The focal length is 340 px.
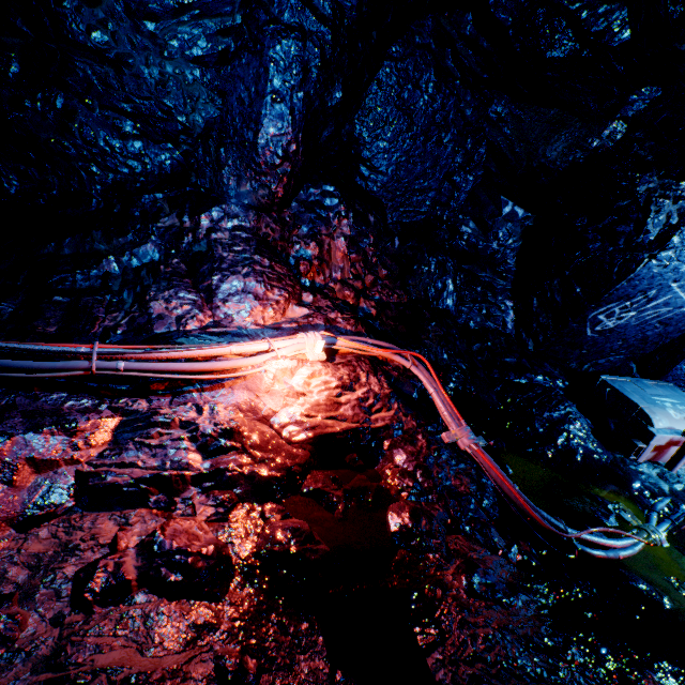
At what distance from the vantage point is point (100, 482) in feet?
6.92

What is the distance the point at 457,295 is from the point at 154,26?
4630mm

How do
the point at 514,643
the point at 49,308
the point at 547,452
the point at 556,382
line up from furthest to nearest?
1. the point at 556,382
2. the point at 547,452
3. the point at 49,308
4. the point at 514,643

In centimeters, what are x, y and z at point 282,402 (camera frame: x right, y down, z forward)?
(-56, 56, 315)

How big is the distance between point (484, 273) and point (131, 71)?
4.95 metres

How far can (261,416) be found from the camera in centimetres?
301

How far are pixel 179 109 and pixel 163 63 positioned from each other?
0.38 m

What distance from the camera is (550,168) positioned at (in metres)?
3.98

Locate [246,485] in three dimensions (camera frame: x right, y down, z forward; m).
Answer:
(-0.69, 1.02, 2.45)

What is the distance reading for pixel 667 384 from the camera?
546 centimetres

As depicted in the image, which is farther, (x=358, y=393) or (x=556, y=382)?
(x=556, y=382)

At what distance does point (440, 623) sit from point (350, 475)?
1.19 m

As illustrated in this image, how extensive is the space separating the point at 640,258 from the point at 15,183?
7.22 m

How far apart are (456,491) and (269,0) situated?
15.6 feet

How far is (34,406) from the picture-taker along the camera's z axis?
2293 millimetres

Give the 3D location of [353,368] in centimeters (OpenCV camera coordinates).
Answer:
(12, 27, 359)

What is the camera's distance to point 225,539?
2.07 m

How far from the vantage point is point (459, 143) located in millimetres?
4109

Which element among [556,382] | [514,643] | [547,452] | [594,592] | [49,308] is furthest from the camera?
[556,382]

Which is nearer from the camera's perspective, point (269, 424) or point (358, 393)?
point (269, 424)

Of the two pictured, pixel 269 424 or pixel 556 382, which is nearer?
pixel 269 424

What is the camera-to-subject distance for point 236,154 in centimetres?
404

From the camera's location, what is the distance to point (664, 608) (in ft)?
8.27
